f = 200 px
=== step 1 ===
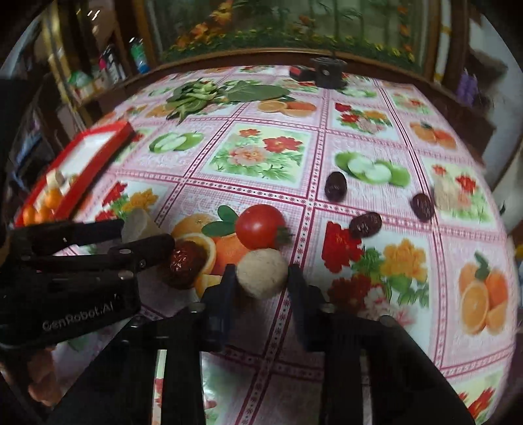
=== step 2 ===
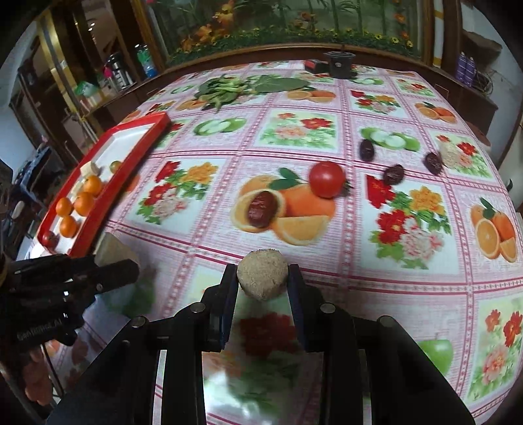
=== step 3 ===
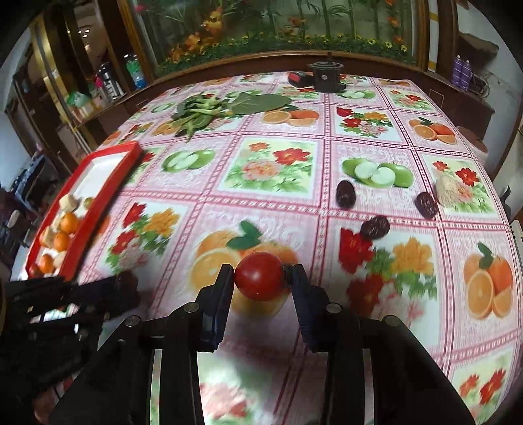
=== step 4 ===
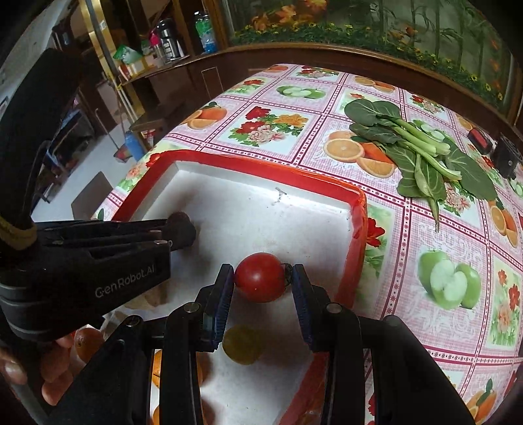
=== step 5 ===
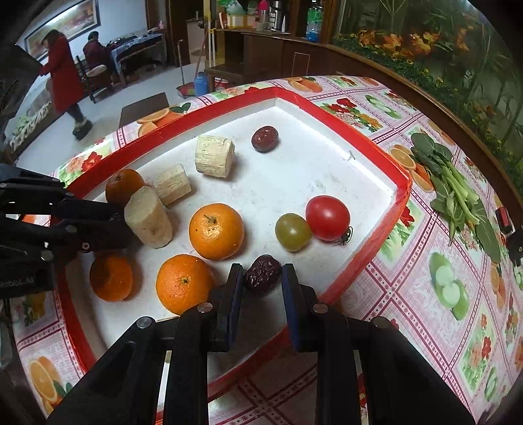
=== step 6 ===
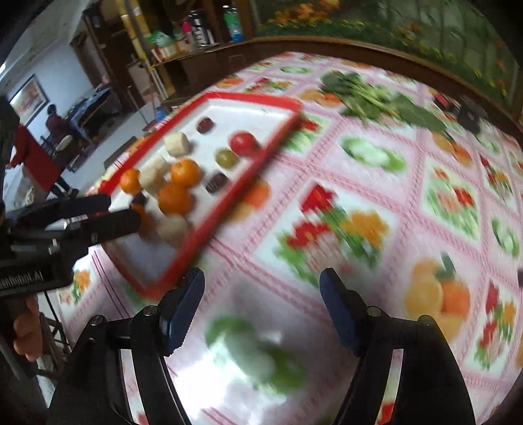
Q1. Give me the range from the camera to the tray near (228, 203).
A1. 18.0 centimetres

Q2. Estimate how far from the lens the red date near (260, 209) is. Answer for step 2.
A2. 15.3 centimetres

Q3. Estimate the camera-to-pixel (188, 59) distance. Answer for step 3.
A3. 93.7 centimetres

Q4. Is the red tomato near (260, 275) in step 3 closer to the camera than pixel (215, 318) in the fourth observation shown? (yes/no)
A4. no

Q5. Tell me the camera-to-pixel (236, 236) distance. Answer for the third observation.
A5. 17.2 centimetres

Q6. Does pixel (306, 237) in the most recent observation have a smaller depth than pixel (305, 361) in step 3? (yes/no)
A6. no

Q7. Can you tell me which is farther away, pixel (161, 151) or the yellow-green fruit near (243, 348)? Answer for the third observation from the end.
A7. pixel (161, 151)

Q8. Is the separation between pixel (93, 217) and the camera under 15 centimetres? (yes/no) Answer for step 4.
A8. no

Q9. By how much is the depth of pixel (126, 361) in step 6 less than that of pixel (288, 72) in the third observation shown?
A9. 29.6 centimetres

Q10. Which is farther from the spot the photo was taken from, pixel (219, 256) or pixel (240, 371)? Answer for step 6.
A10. pixel (219, 256)

